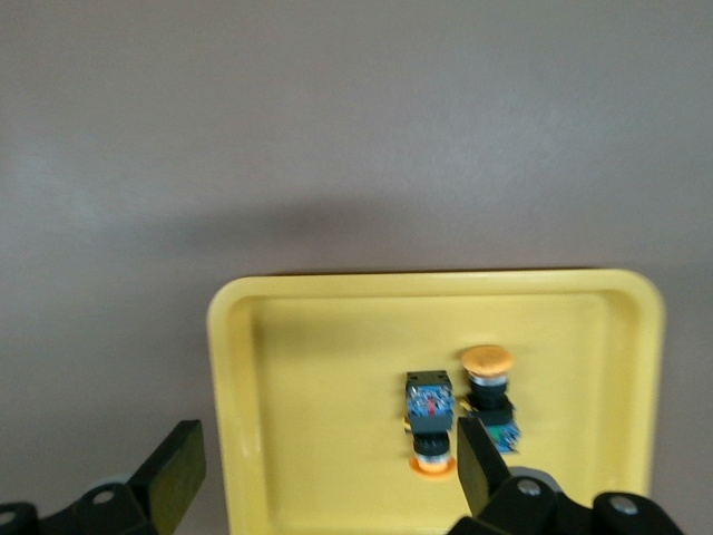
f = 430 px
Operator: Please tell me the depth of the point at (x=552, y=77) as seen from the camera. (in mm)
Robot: 310 millimetres
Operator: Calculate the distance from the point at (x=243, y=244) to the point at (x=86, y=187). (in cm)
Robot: 13.8 centimetres
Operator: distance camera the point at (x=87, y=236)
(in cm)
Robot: 35.7 centimetres
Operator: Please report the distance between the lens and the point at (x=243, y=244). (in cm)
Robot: 34.9 centimetres
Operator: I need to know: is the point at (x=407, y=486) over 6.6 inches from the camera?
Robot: Yes
